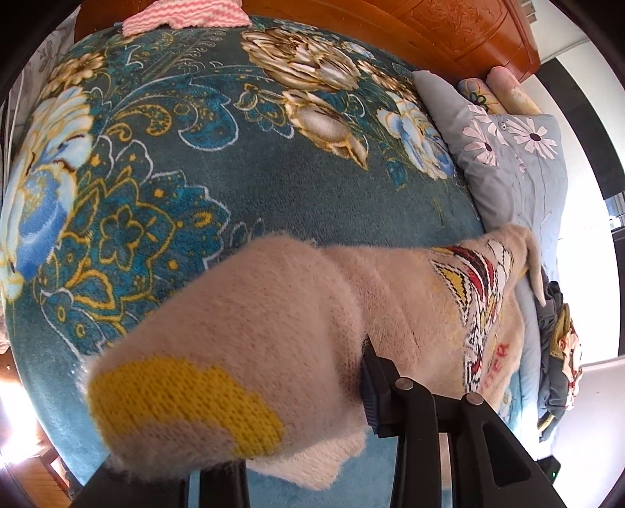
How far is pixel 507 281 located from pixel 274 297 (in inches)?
12.47

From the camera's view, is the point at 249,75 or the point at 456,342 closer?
the point at 456,342

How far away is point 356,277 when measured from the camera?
5.60 inches

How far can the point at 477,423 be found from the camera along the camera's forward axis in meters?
0.06

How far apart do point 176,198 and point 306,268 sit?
0.11 m

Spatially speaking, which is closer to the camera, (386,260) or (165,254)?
(165,254)

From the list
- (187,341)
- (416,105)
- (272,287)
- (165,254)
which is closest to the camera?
(187,341)

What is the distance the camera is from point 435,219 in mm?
291

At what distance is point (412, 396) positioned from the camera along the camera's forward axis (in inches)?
2.88

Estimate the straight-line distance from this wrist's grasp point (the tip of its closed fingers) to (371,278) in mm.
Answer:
50

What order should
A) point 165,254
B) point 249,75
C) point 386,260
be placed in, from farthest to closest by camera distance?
point 249,75, point 386,260, point 165,254

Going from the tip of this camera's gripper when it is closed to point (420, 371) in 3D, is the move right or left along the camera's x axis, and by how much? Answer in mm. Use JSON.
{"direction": "right", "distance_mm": 71}

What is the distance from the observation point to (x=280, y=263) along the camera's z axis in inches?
4.67

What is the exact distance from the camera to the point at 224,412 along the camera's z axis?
0.07 meters

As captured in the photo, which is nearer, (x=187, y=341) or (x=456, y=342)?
(x=187, y=341)

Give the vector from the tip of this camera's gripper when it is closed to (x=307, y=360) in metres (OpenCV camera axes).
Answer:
(-0.003, 0.000, -0.035)

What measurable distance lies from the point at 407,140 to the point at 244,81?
255 mm

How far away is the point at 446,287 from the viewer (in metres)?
0.17

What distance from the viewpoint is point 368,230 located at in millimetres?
225

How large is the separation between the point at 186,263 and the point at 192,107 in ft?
0.50

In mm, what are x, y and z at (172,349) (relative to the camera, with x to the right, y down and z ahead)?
(-53, 28, 75)

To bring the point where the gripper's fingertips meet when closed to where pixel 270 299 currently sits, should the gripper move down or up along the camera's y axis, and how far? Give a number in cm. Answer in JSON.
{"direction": "up", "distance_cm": 2.4}

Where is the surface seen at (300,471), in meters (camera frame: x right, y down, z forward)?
(-0.012, 0.147, 0.135)

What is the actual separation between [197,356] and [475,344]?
22.7 cm

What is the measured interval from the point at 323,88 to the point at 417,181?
185 mm

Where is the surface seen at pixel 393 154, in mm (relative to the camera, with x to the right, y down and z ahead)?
(105, -163, 286)

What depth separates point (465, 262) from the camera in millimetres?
200
